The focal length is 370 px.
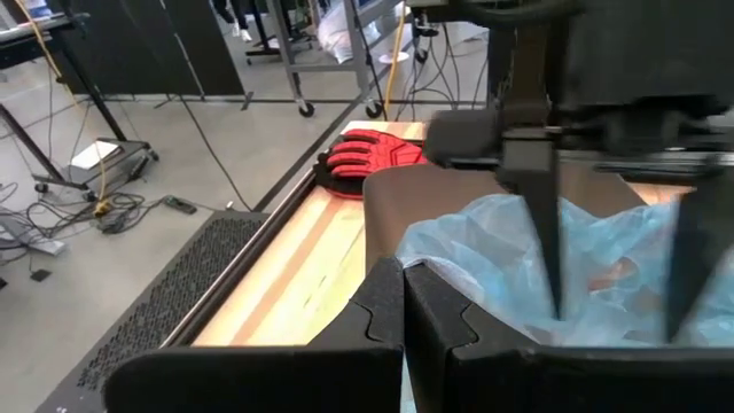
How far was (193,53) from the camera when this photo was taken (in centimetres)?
321.7

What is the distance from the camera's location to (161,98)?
12.258ft

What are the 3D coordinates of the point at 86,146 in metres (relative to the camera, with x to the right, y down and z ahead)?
(-2.160, -0.490, 2.797)

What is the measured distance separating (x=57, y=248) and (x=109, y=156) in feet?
2.649

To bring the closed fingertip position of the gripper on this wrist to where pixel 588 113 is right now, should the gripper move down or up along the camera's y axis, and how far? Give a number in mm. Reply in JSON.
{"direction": "up", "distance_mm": 60}

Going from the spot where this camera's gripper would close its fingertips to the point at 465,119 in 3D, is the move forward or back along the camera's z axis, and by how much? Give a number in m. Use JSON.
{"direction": "forward", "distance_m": 0.080}

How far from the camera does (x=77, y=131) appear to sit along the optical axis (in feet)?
9.803

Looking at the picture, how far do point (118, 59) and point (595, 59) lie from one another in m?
4.194

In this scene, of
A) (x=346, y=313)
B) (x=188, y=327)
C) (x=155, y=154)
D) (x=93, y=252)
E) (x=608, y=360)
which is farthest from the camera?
(x=155, y=154)

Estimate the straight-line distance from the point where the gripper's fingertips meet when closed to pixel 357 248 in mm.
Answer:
489

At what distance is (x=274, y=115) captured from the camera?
3.048 metres

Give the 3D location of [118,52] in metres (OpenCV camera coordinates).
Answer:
(-2.252, -1.419, 3.287)

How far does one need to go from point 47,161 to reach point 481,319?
125.31 inches

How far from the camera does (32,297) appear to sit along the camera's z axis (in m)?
1.800

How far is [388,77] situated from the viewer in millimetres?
2871

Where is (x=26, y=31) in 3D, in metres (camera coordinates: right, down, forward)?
(-1.892, -0.987, 2.031)

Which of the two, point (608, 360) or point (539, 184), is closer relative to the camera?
point (608, 360)

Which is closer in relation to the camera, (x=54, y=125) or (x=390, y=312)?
(x=390, y=312)

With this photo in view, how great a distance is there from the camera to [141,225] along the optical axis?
214.1cm

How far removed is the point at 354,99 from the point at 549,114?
115.84 inches

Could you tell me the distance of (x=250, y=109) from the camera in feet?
10.659

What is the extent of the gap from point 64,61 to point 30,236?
49.23 inches

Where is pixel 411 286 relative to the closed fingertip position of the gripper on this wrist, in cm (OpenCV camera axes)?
(-0.1, -0.2, -2.6)

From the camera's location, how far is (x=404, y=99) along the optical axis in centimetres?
270.5

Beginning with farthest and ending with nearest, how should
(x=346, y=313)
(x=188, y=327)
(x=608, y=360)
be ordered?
(x=188, y=327) → (x=346, y=313) → (x=608, y=360)

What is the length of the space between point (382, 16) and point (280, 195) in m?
1.497

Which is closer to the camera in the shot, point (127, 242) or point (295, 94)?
point (127, 242)
